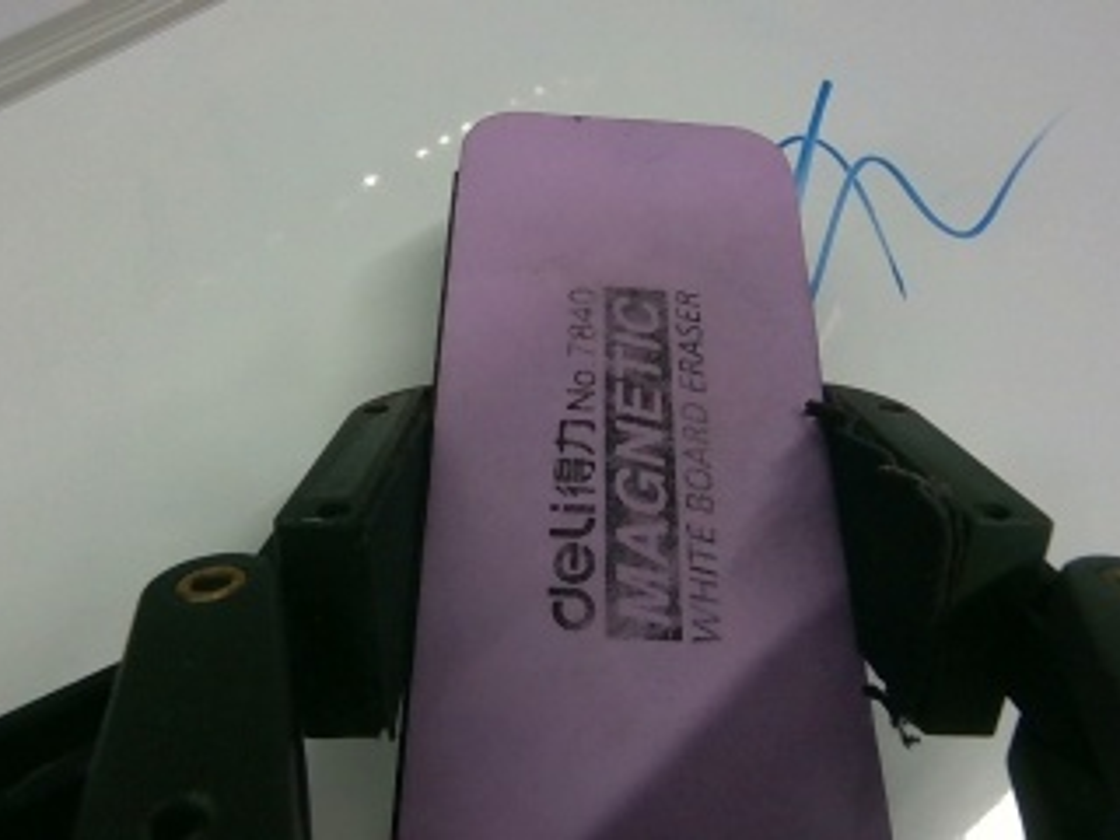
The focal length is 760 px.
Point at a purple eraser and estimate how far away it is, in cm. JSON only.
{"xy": [638, 705], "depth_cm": 7.5}
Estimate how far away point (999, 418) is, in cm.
13.0
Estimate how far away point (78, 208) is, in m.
0.148
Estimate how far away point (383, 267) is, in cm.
14.2
